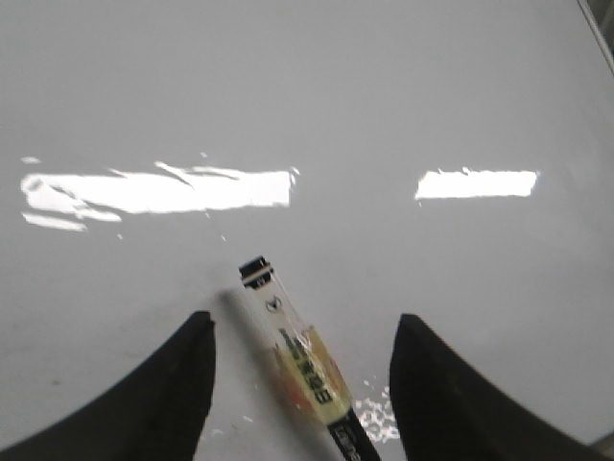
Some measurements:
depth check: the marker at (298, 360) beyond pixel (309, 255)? nope
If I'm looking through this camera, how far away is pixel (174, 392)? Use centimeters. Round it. 8 centimeters
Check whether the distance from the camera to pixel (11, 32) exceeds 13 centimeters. yep
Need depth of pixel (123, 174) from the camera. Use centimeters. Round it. 23 centimeters
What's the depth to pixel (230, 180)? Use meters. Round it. 0.26 meters
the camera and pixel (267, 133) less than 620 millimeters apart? yep
